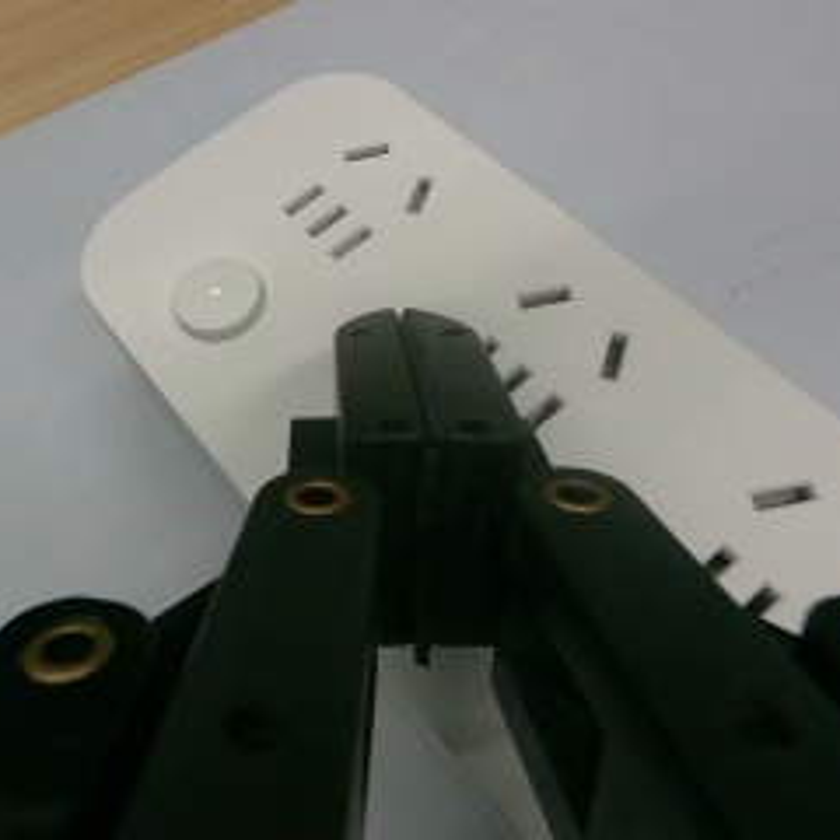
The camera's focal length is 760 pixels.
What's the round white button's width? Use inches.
0.6in
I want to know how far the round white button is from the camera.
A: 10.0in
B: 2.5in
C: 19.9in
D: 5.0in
D
